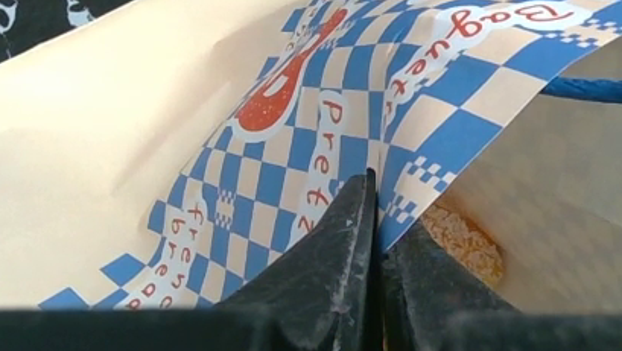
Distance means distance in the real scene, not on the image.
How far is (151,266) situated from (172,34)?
0.155 meters

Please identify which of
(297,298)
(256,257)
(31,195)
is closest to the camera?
(297,298)

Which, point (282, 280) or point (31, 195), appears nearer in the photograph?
point (282, 280)

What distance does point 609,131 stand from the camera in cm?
18.5

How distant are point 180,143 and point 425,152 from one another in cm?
29.6

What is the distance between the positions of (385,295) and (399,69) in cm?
7.2

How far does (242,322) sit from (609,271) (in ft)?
0.622

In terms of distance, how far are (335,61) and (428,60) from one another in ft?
0.155

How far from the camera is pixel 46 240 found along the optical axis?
1.212 ft

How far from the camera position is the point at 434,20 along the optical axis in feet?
0.479

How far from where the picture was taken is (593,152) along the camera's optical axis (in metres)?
0.190

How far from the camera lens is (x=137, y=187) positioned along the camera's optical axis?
388 mm

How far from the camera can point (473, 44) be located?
0.132 m

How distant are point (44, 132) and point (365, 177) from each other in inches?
11.78

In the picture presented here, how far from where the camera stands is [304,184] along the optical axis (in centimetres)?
18.6

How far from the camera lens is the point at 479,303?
0.263 ft

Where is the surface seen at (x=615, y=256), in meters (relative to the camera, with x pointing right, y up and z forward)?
(0.094, -0.025, 0.196)

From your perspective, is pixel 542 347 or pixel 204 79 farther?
pixel 204 79

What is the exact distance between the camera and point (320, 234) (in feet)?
0.363

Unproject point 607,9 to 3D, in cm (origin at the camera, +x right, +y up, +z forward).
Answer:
(6.0, 3.3, 12.5)

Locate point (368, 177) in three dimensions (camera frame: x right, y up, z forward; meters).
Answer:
(0.013, 0.000, 0.142)

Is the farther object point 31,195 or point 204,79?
point 204,79

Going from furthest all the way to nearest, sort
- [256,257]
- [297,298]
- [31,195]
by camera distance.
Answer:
[31,195] > [256,257] > [297,298]
